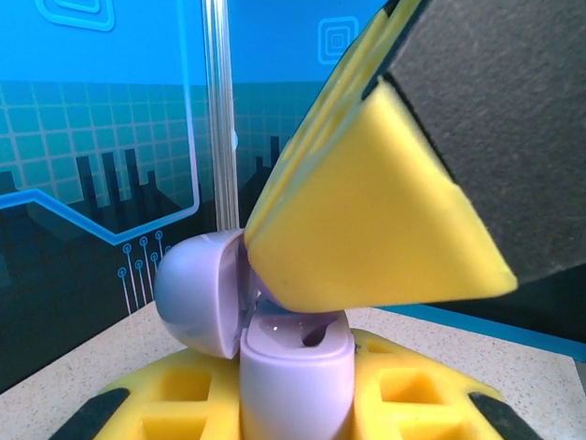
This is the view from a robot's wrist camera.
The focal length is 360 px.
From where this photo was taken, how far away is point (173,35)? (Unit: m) Looks like 0.66 meters.
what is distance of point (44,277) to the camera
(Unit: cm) Depth: 52 centimeters.
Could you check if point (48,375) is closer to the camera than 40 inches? Yes
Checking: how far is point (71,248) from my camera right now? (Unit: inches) Looks like 22 inches.
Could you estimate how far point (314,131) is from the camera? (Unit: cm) About 7 centimeters.
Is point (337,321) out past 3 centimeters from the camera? Yes
